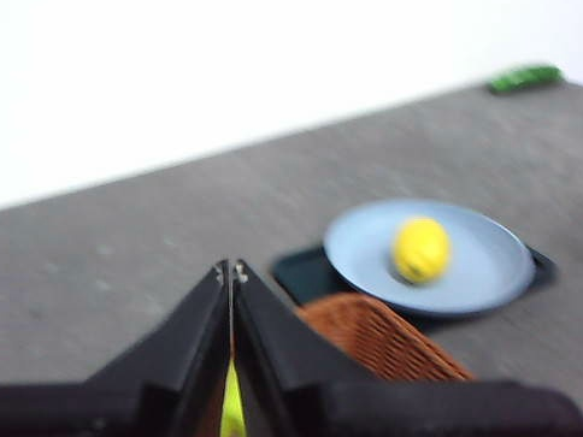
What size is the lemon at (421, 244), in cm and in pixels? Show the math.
Actual span: about 6.8 cm
Edges: (421, 218), (421, 282)
Span in the image = 282 - 218 = 64 px
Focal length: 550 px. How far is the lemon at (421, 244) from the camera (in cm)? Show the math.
Depth = focal length * actual span / span in the image = 550 * 6.8 / 64 = 58.4 cm
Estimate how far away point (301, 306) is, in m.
0.554
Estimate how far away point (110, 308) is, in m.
0.573
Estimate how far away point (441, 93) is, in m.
1.076
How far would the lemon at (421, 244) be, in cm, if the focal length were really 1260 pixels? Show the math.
Depth = focal length * actual span / span in the image = 1260 * 6.8 / 64 = 133.9 cm
